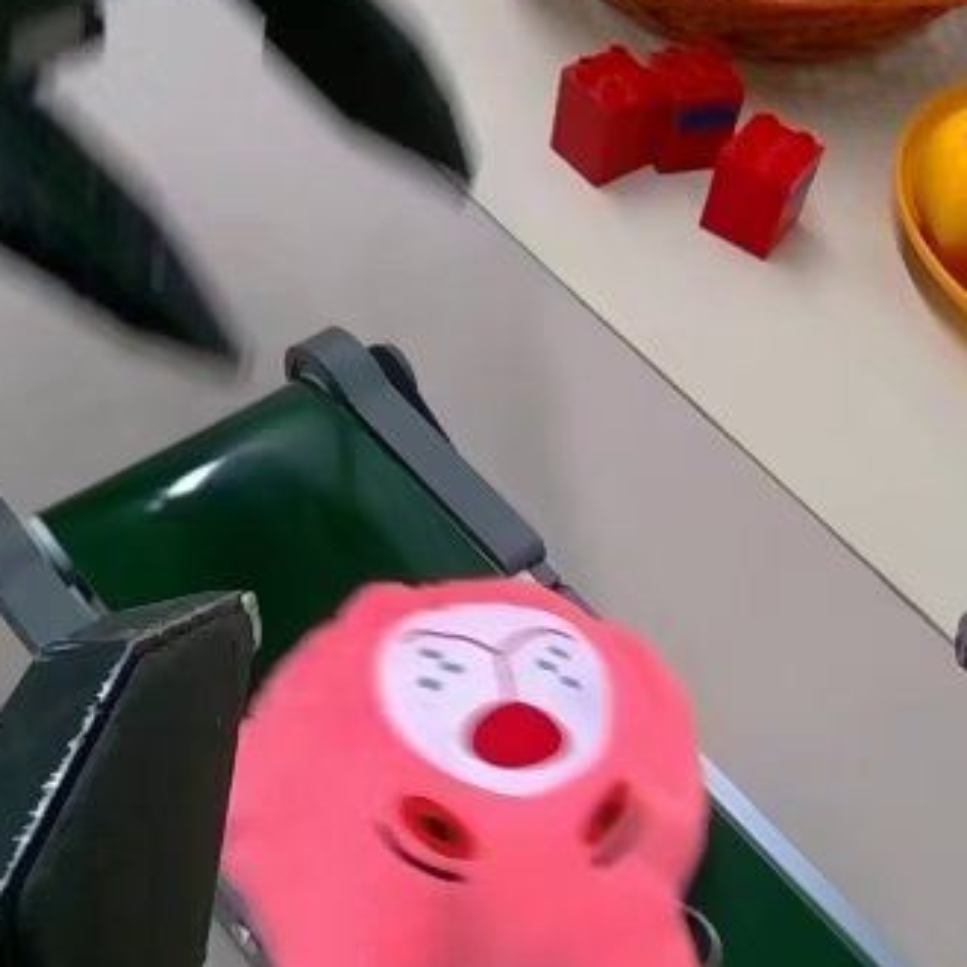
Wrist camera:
<question>To end up at the toy, should the pink plush be nudged left or right?
A. left
B. right</question>
<answer>B. right</answer>
<question>In the image, is the toy up or down from the pink plush?
A. up
B. down</question>
<answer>A. up</answer>
<question>Does the toy span less than 10mm in width?
A. Yes
B. No</question>
<answer>B. No</answer>
<question>Is the pink plush a place that the toy reaches by moving closer to the camera or farther from the camera?
A. closer
B. farther</question>
<answer>A. closer</answer>
